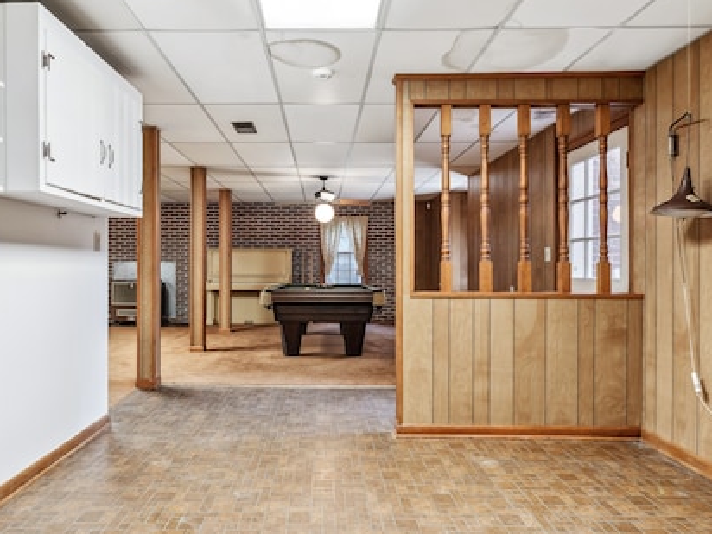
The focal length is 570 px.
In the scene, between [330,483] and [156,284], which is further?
[156,284]

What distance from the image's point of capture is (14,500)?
8.43ft

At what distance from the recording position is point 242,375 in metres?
5.74

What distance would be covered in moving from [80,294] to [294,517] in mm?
1952

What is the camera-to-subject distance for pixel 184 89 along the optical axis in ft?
12.9

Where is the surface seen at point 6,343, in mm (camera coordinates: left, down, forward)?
(1668, 362, 2585)

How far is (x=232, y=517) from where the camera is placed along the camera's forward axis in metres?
2.50

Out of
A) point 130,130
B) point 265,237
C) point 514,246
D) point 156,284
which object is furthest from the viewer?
point 265,237

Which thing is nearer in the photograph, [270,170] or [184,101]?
[184,101]

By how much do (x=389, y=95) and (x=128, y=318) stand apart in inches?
313

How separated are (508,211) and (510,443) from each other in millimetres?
3169

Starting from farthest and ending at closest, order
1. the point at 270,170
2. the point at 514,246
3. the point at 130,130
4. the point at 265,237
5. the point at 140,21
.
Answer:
the point at 265,237 > the point at 270,170 > the point at 514,246 > the point at 130,130 > the point at 140,21

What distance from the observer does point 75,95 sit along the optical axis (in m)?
2.65

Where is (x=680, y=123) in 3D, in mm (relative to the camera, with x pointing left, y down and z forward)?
(-1830, -815, 3383)

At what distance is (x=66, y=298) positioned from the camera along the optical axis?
10.6 feet

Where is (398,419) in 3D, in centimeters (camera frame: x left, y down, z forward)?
(-27, 101, 382)

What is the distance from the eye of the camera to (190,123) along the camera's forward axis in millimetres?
4909

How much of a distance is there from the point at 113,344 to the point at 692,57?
7.29m

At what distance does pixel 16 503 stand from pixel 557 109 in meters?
3.89

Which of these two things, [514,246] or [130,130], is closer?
[130,130]

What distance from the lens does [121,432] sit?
370cm

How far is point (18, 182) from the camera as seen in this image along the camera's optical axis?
234 centimetres

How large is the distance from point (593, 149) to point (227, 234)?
5714 mm
